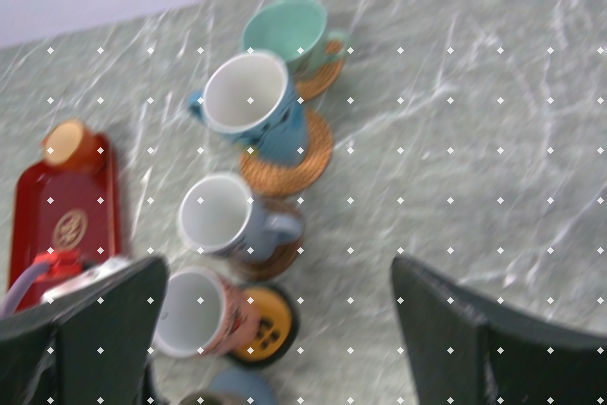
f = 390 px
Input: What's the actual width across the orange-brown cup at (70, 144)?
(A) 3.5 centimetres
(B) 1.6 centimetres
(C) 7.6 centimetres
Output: (C)
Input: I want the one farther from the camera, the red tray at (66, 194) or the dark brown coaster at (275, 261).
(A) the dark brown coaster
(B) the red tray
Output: (B)
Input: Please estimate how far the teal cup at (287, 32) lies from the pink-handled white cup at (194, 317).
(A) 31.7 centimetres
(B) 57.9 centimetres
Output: (A)
